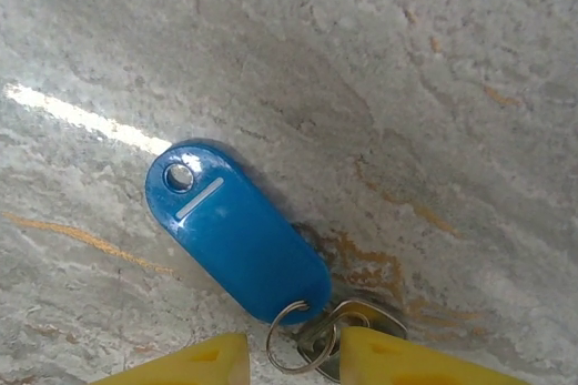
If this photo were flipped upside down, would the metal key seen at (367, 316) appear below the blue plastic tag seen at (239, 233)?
no

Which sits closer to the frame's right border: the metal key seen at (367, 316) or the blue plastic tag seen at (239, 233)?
the metal key

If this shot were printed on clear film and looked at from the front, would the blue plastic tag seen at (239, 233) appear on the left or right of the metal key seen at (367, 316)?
left

